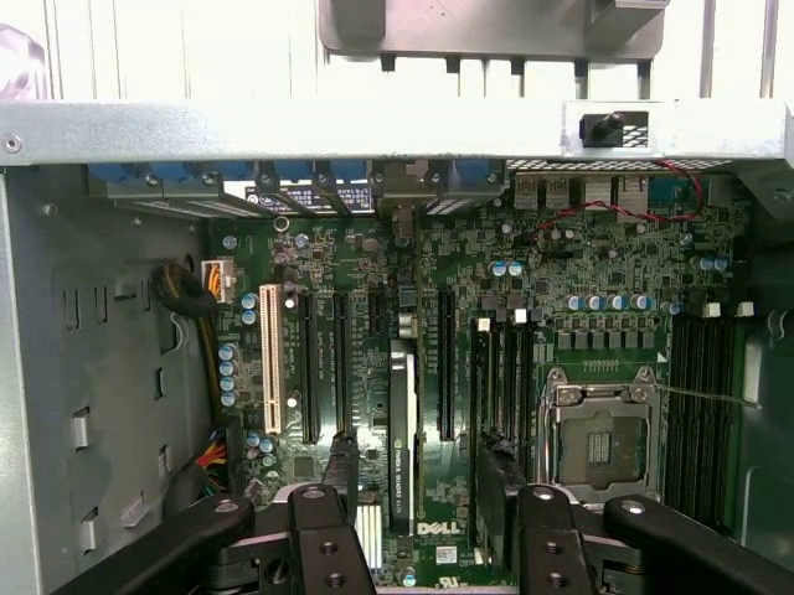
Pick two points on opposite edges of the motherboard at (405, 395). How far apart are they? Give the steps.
Actual size ~ 26.7 cm
Edge pixels: (241, 421), (675, 355)
Size in the image = sqrt((675 - 241)**2 + (421 - 355)**2) = 439 px
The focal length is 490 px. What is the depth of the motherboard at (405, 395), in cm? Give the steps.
Depth = focal length * actual size / size in the image = 490 * 26.7 / 439 = 29.8 cm
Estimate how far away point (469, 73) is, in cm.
29.7
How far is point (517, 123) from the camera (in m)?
0.136
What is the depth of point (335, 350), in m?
0.291
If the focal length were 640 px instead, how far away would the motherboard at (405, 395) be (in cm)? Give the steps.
Depth = focal length * actual size / size in the image = 640 * 26.7 / 439 = 38.9 cm
